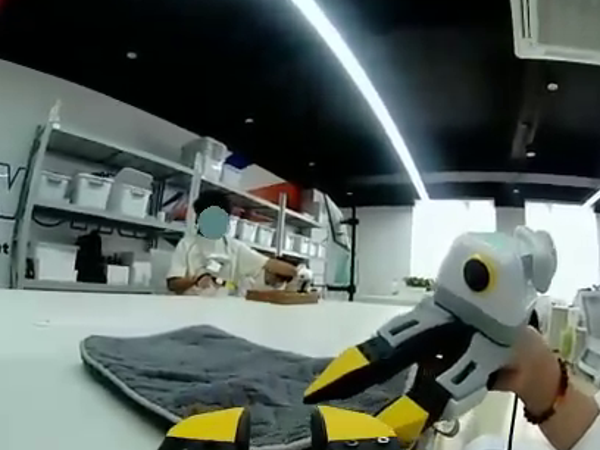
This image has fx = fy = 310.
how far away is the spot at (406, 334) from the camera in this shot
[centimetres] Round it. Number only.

22

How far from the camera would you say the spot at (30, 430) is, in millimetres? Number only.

132

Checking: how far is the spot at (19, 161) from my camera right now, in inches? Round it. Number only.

69

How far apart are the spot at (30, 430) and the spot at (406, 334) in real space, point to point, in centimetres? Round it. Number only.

32

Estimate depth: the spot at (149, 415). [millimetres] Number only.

210

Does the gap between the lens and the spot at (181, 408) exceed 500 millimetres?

no

